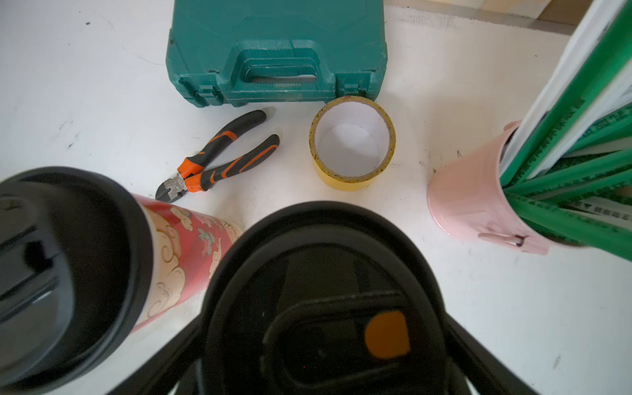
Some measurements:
Question: Give me the range from the camera to pixel (436, 333). Measure in cm.
Answer: Approx. 7.1cm.

Question: Find the real distance, not the image one, between pixel (151, 362) and pixel (450, 133). Measure in cm.
Answer: Approx. 32.6cm.

Question: Pick the nearer of pixel (456, 292) and pixel (456, 65).
Answer: Pixel (456, 292).

Question: I'd like to know the distance between pixel (456, 292) and pixel (444, 79). Measure in cm.
Answer: Approx. 25.0cm.

